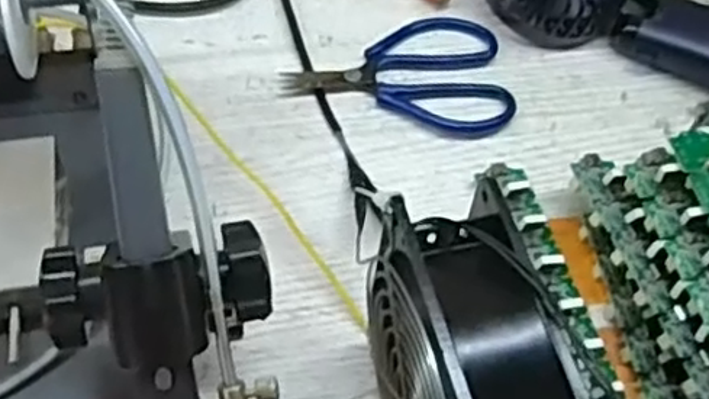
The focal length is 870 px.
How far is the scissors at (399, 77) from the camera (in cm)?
50.2
